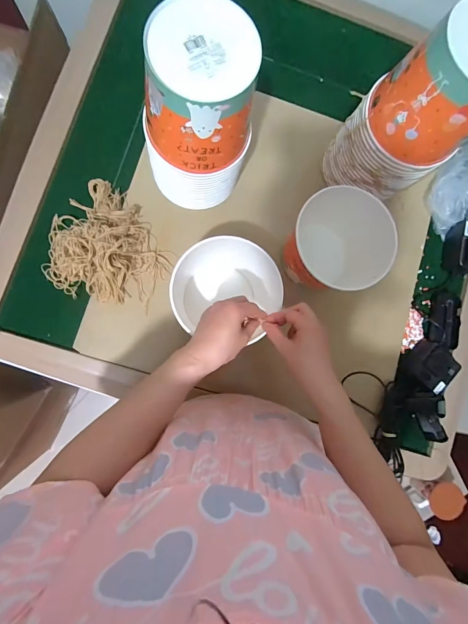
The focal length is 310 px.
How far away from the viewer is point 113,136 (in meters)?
0.552

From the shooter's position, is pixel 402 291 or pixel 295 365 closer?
pixel 295 365

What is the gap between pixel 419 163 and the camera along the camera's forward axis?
473 mm

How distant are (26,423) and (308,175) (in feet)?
2.986

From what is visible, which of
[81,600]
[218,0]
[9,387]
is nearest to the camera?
[81,600]

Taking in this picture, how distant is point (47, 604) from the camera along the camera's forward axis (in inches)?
6.65

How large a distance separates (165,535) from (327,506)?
0.472 feet

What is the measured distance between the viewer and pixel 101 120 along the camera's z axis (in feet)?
1.768

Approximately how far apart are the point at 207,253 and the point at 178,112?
25.3 centimetres

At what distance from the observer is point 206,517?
0.785ft

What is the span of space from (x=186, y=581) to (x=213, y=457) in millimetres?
121

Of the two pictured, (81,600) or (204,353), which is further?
(204,353)

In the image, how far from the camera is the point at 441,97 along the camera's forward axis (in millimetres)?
376

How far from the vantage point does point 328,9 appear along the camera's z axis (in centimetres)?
63.9

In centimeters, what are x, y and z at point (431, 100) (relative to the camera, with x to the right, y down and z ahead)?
(24.4, -26.2, 38.5)

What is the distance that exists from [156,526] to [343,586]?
13.3cm

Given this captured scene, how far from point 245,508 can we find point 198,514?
0.139 ft

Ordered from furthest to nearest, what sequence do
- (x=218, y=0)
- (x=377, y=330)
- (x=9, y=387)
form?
1. (x=9, y=387)
2. (x=377, y=330)
3. (x=218, y=0)

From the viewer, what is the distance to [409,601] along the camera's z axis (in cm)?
22.9

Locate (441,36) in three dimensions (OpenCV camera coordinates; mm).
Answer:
(234, -311, 350)

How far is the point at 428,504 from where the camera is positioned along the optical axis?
88.6 centimetres

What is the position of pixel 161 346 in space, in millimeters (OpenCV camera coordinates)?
(-136, 64, 571)

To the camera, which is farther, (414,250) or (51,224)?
(414,250)
